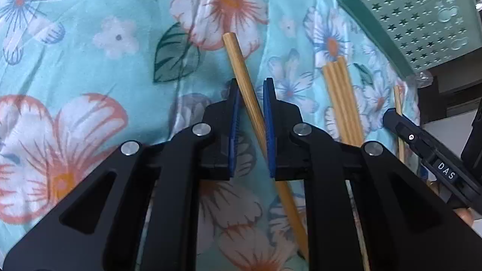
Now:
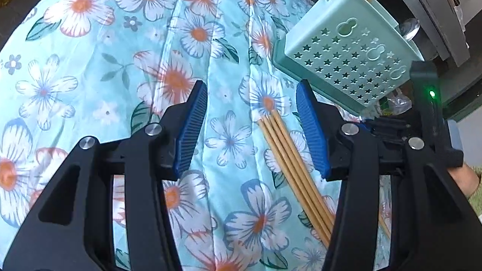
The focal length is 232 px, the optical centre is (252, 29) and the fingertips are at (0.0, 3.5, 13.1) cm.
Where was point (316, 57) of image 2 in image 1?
[386, 3]
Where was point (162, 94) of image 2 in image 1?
[209, 15]
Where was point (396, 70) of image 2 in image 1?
[458, 40]
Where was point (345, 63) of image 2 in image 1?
[414, 17]
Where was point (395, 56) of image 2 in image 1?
[463, 24]
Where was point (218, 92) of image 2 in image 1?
[280, 22]
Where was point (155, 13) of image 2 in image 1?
out of view
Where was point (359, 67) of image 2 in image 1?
[426, 26]
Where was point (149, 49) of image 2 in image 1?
out of view
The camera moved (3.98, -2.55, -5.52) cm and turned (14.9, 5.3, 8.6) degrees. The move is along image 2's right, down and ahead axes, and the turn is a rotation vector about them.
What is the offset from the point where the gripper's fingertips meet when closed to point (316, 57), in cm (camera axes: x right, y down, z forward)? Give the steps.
In image 1: (386, 3)
Lens distortion: too large to triangulate
Estimated depth: about 28.9 cm
Right of the camera: about 8.2 cm
Down from the camera: about 3.6 cm
Offset = (right, down, depth) - fingertips = (8.2, 3.6, 28.9) - (0.0, 3.5, 13.1) = (8.2, 0.1, 15.8) cm
If I closed now, would that point be between the fingertips? no
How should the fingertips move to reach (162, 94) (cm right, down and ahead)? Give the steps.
In image 1: (209, 15)
Lens distortion: too large to triangulate
Estimated depth: about 16.8 cm
Right of the camera: about -7.1 cm
Down from the camera: about 5.1 cm
Offset = (right, down, depth) - fingertips = (-7.1, 5.1, 16.8) - (0.0, 3.5, 13.1) = (-7.1, 1.6, 3.7) cm
If I closed now, would that point be between the fingertips? no
